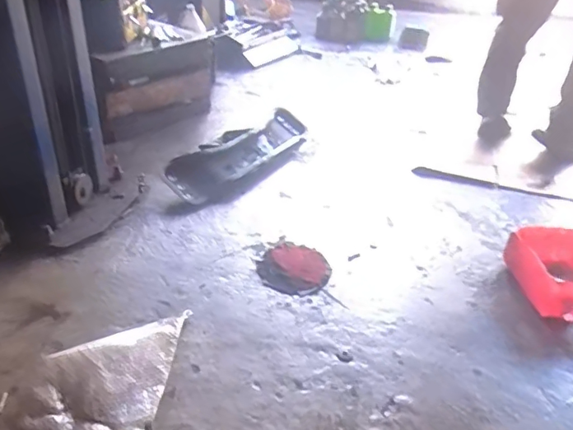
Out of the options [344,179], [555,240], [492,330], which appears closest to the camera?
[492,330]

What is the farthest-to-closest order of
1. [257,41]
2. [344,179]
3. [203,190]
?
[257,41] → [344,179] → [203,190]

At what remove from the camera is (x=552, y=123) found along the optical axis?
192.9cm

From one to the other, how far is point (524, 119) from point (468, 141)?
22.2 cm

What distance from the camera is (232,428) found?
884 mm

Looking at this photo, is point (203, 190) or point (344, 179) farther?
point (344, 179)

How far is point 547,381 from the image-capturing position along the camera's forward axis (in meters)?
1.04

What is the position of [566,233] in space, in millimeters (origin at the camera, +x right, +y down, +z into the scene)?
(709, 47, 1334)

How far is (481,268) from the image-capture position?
1352 millimetres

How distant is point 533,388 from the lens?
1.02 meters

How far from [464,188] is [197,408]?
1217 mm

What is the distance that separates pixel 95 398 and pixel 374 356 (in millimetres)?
545

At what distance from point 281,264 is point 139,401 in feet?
1.65

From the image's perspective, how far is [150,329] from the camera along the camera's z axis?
3.311 feet

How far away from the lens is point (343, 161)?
5.969 ft

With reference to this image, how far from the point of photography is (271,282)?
1.22 metres

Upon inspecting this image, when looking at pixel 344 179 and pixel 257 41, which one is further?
pixel 257 41

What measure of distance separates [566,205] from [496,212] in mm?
273

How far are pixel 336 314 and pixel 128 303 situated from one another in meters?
0.46

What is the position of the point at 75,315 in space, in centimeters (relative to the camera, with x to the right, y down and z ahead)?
(-43.0, 20.4, 101.0)

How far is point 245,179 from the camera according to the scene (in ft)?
5.32

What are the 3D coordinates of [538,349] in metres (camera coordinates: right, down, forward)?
(0.538, 0.288, 1.119)

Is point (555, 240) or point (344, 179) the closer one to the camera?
point (555, 240)
